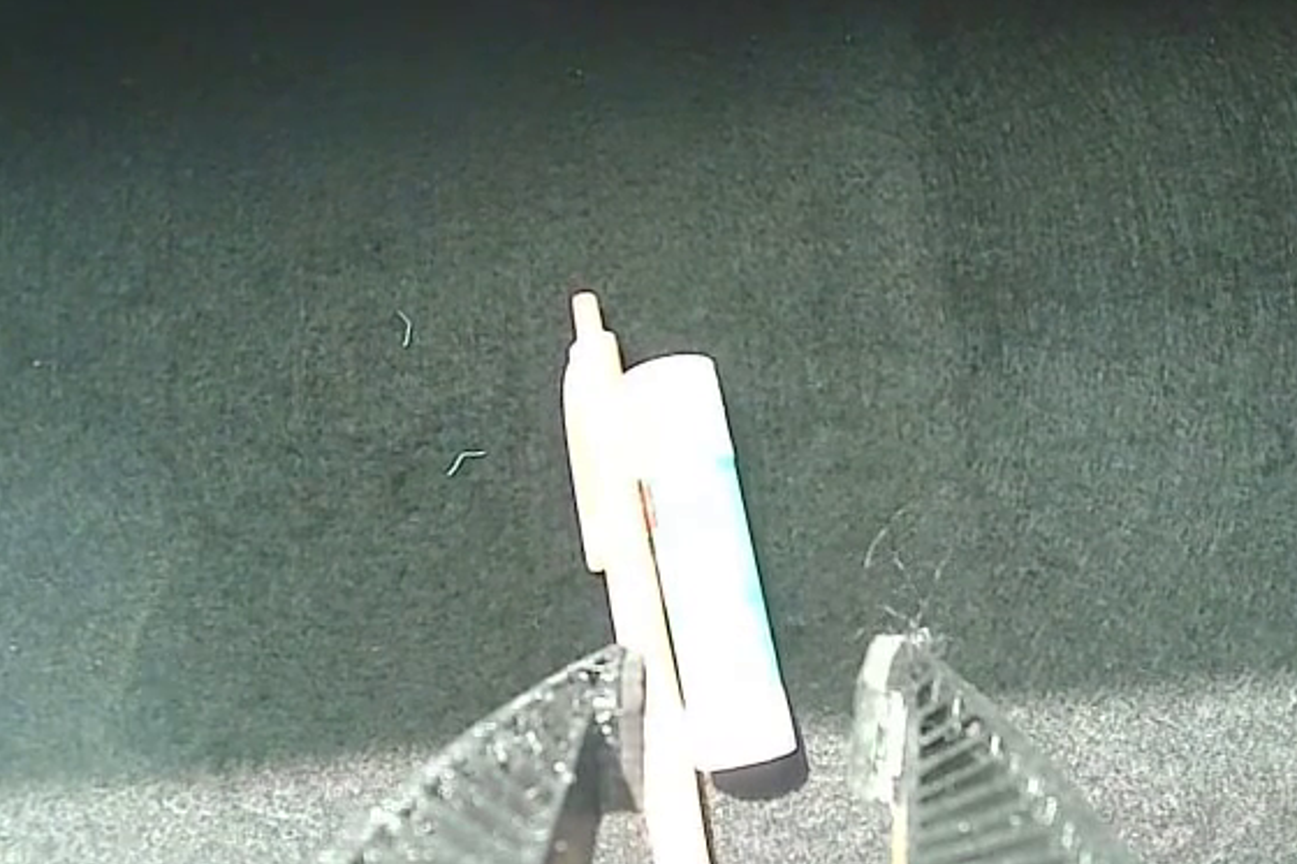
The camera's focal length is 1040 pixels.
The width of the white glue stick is 0.020 m.
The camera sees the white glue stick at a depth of 0.216 m.
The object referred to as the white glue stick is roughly 0.089 m long.
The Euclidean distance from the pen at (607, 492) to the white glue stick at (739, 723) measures 0.057 m.
